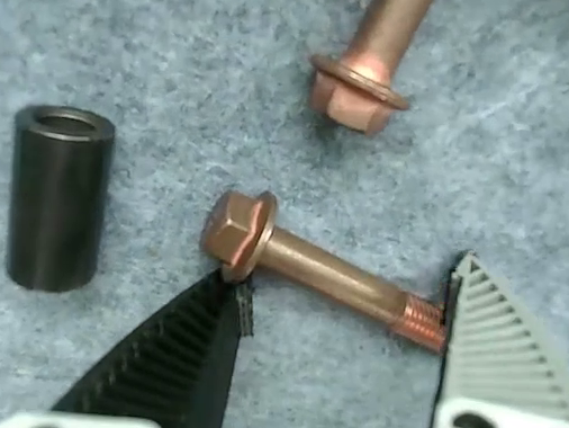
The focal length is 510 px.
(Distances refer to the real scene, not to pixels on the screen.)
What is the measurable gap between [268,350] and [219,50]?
0.239ft

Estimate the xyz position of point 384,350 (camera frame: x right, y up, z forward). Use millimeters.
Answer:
(25, -34, 129)

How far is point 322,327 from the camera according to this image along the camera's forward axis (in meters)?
0.126

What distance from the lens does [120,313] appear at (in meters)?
0.122

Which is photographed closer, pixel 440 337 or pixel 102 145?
pixel 102 145

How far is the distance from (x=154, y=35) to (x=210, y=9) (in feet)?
0.040

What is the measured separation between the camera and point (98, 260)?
0.381ft

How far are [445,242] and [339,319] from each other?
0.103ft

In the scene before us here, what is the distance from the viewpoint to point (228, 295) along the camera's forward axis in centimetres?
11.3

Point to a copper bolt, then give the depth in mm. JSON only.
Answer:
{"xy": [317, 278], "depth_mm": 112}

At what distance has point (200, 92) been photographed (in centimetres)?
10.2

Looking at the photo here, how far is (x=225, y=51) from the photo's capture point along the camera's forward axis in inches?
3.89

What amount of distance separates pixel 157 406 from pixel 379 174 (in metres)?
0.063

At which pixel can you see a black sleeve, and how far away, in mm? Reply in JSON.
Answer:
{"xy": [59, 197], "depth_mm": 94}

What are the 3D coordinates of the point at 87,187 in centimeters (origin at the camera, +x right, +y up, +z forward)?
(-3.7, 0.5, 9.5)

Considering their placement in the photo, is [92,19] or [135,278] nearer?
[92,19]

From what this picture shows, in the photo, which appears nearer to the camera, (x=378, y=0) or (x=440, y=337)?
(x=378, y=0)

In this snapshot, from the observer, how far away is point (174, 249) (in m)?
0.116

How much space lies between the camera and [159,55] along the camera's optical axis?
3.88 inches
